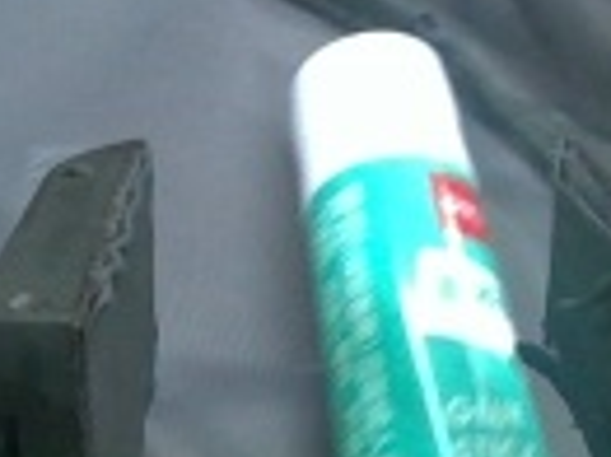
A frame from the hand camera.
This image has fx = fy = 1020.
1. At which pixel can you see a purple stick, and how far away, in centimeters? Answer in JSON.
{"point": null, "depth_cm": null}
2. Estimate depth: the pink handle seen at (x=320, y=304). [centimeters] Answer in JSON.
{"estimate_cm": null}
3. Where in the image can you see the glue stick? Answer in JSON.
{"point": [426, 375]}
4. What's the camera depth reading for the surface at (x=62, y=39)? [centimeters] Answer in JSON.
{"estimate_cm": 18.9}
